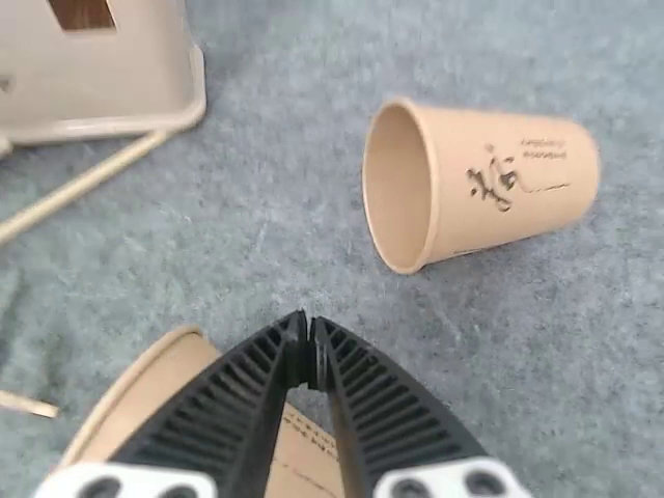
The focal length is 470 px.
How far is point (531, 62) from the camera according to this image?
291mm

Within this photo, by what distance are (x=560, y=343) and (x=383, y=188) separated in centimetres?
10.9

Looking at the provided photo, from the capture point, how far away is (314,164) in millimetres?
252

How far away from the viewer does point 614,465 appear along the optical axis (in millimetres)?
194

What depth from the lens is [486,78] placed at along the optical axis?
11.15 inches

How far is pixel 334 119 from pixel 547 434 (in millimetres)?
189

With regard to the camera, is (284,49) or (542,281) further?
(284,49)

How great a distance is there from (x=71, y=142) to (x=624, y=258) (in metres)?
0.294

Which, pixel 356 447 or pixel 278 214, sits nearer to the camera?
pixel 356 447

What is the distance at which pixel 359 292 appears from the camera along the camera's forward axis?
0.222 metres

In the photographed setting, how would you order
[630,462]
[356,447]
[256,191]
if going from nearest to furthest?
1. [356,447]
2. [630,462]
3. [256,191]

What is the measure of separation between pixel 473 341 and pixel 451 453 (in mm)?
138

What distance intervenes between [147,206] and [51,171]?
5.7cm

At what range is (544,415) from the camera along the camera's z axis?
0.202 metres

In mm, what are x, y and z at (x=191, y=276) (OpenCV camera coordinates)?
(-71, 13, 222)

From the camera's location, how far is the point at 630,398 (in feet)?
0.678

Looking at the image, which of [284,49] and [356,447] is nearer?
[356,447]

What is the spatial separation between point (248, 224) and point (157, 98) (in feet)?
0.260

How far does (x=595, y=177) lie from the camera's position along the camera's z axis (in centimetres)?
19.7

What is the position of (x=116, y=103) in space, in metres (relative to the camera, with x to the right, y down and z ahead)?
(-0.113, -0.074, 0.236)

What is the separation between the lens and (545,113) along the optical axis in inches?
10.79

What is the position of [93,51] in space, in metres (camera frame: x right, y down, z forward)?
(-0.111, -0.089, 0.210)

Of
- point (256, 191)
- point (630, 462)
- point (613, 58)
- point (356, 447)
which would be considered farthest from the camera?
point (613, 58)
